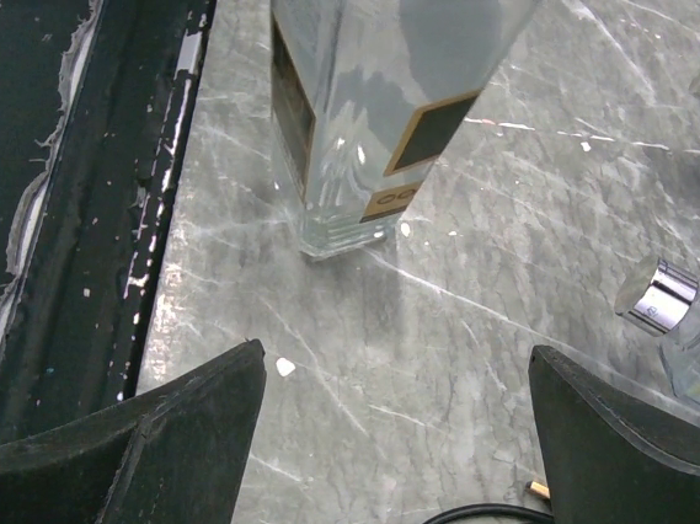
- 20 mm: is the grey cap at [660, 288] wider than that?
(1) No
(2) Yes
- (2)
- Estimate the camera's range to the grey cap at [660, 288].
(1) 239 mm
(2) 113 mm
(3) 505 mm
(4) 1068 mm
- (1)
